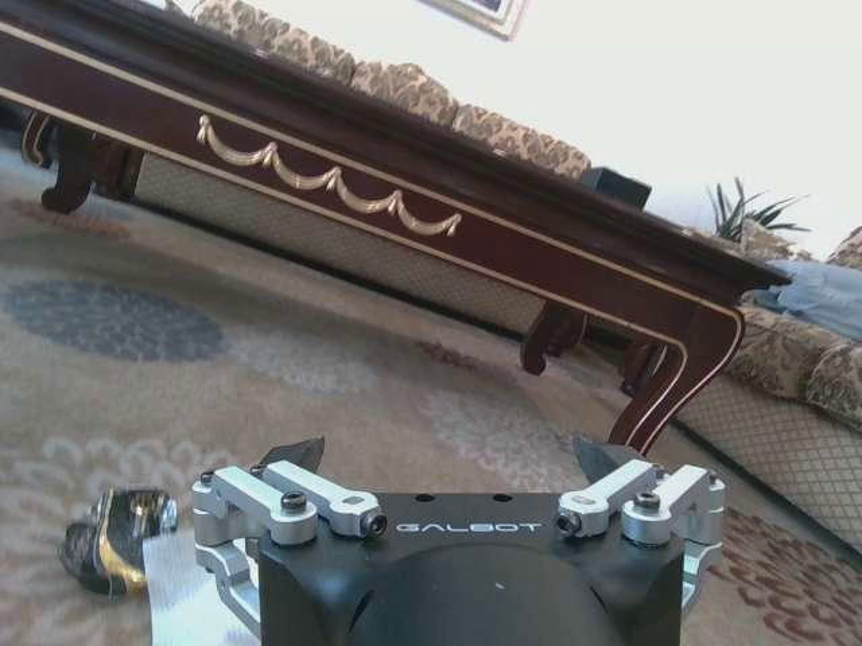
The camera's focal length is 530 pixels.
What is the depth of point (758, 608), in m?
0.793
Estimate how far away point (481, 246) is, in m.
0.938
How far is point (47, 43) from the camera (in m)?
0.789
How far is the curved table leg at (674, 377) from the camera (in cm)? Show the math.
True span ≈ 8.7 cm
Edge pixels: (659, 365), (695, 393)
Span in pixels = √((695 - 659)² + (393 - 365)²) = 46 px
Depth = focal length × true span / span in pixels = 530 × 8.7 / 46 = 100.2 cm
